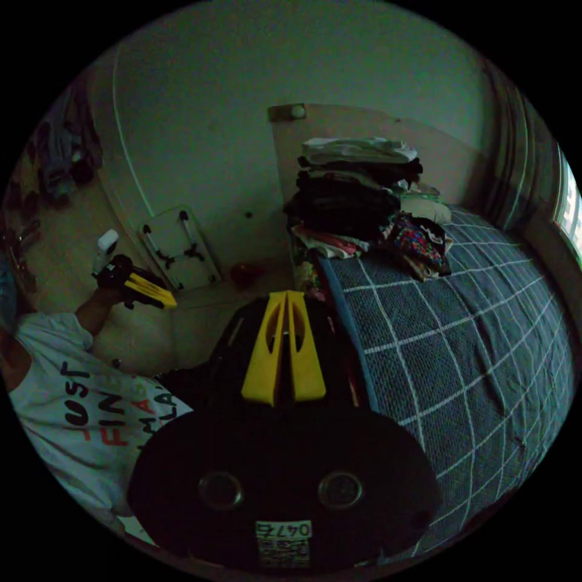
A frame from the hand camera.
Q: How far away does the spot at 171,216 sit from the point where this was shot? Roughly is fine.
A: 112 centimetres
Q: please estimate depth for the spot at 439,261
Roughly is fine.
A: 54 centimetres
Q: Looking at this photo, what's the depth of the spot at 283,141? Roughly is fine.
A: 87 centimetres
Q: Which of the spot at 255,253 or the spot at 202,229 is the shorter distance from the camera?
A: The spot at 202,229
